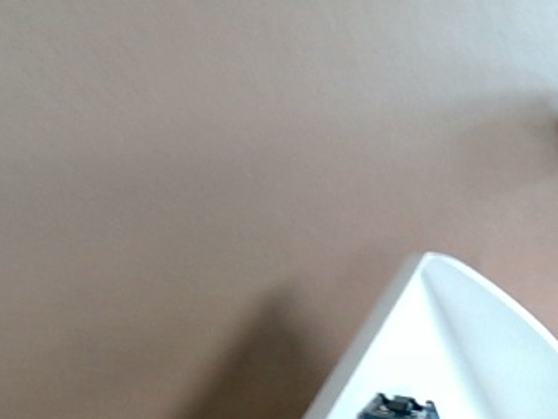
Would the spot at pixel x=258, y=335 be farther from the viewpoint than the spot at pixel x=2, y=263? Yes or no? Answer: Yes
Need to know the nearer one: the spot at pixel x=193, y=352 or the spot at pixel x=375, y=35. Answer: spot at pixel x=193, y=352
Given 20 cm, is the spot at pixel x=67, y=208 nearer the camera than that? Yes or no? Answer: No
